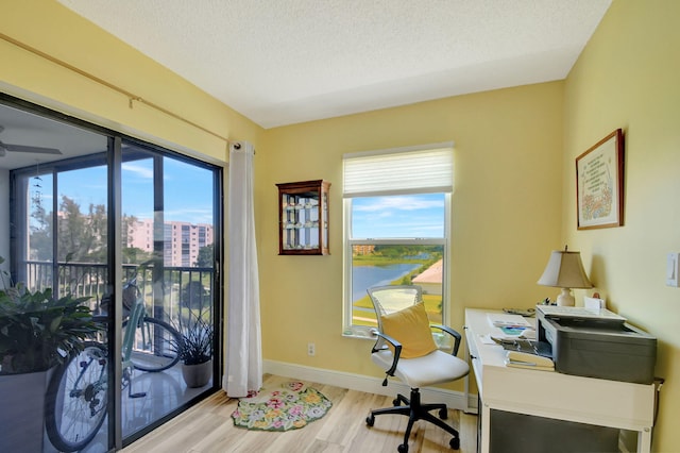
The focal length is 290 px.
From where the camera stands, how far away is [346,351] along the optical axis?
9.02ft

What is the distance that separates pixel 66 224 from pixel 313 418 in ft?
6.85

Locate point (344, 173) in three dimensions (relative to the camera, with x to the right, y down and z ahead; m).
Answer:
(0.05, -0.50, 2.78)

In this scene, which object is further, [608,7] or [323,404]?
[323,404]

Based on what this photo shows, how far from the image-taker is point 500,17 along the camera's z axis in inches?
63.3

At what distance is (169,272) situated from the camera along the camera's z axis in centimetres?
229

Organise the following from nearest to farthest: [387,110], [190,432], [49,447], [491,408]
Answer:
[491,408] → [49,447] → [190,432] → [387,110]

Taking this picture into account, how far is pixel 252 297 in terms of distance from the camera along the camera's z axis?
265 centimetres

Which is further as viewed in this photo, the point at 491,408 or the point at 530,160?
the point at 530,160

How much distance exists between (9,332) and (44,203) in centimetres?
66

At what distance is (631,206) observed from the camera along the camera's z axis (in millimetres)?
1332

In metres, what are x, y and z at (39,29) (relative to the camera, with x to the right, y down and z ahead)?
(-1.45, -0.95, 1.42)

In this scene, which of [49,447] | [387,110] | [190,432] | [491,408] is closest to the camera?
[491,408]

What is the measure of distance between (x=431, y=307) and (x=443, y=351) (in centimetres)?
35

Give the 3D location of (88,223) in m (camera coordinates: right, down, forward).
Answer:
(-1.52, -0.02, 1.77)

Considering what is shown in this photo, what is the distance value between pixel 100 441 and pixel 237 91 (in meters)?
2.60

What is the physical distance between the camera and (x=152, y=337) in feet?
7.14

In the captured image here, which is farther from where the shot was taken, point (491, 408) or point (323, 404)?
point (323, 404)

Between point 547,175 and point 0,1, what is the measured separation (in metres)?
3.25

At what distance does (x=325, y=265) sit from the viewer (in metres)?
2.85

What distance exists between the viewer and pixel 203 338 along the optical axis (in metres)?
2.57

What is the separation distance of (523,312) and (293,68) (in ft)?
8.01

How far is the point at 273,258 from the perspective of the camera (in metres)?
3.06
